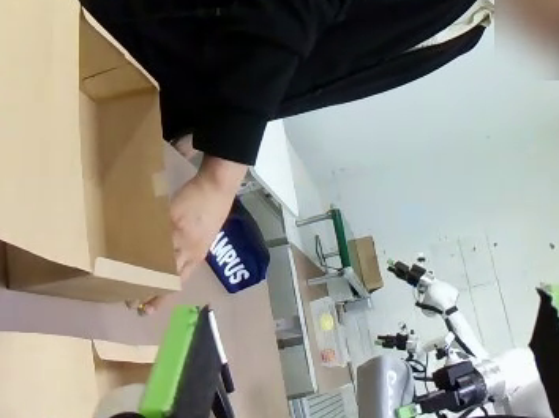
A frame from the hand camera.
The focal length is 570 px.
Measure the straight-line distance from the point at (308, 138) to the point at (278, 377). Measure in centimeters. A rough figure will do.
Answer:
approximately 260 cm
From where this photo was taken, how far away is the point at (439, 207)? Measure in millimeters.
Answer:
approximately 3523 mm
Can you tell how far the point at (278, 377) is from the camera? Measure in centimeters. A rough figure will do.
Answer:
approximately 118 cm
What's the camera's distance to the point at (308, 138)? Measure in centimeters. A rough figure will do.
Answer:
approximately 365 cm
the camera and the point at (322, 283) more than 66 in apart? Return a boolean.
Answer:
true
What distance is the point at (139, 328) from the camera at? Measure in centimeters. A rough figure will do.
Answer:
approximately 65 cm
